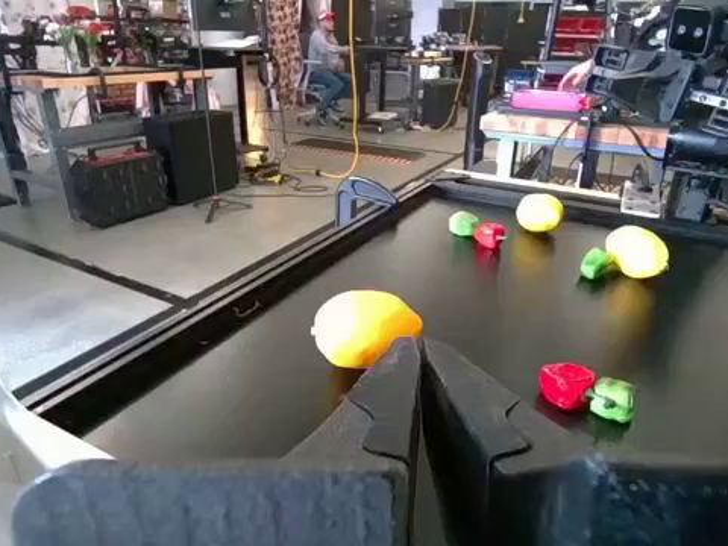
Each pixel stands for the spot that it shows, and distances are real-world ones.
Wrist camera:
Kindly provide the distance between the spot at pixel (214, 270) and the spot at pixel (252, 78). No need to be exact.
257cm
In this picture, how far from the camera is the spot at pixel (214, 270)? No need to be exact.
246cm
Tell me the distance between the spot at pixel (502, 182) and the spot at pixel (510, 226). No need to be exact.
17cm
How far apart are the spot at pixel (99, 205) and the spot at pixel (539, 191) in real space, point to point? No need to be exact.
289cm
Depth estimate for the spot at pixel (598, 505), please. No need to be exact.
4cm
